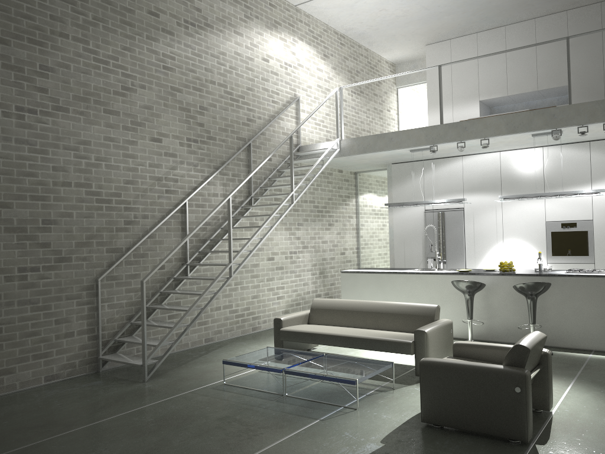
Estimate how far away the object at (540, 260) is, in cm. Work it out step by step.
Endpoints: (538, 251), (541, 271)
True size ≈ 29.3 cm
Apparent size = √((541 − 538)² + (271 − 251)²) = 20 px
Focal length ≈ 520 px
Depth = focal length × true size ÷ apparent size = 520 × 29.3 ÷ 20 = 761.8 cm
